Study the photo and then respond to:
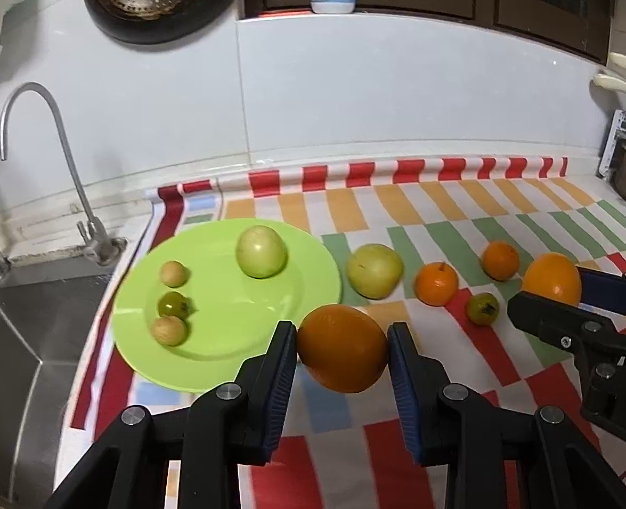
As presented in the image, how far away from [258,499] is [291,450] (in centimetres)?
4.2

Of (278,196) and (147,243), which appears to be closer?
(147,243)

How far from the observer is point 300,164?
1.448ft

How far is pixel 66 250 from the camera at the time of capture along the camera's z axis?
406 millimetres

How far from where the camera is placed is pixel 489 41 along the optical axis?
14.09 inches

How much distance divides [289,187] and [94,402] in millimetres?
365

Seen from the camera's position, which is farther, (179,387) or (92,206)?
(92,206)

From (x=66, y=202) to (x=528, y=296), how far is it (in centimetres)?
59.5

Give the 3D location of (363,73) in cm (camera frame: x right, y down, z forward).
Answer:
(6.4, -24.2, 38.6)

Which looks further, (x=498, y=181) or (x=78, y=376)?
(x=498, y=181)

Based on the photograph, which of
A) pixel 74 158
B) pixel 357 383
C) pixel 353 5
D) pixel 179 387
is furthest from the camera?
pixel 74 158

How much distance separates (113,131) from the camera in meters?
0.38

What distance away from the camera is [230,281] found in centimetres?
31.8

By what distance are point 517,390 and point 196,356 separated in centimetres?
25.7

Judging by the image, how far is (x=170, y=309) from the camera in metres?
0.26

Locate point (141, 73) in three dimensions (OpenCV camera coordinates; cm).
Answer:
(-23.2, -23.4, 34.2)

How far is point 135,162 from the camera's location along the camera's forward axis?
41.8 centimetres

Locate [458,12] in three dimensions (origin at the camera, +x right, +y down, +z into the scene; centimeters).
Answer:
(22.6, -39.3, 38.4)

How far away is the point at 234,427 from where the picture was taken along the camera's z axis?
0.07 m

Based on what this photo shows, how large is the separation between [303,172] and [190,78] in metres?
0.20

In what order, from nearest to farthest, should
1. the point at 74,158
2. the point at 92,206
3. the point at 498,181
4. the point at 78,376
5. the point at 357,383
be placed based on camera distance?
the point at 357,383
the point at 78,376
the point at 74,158
the point at 92,206
the point at 498,181

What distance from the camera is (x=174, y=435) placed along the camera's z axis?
69 millimetres

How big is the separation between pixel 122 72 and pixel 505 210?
22.32 inches
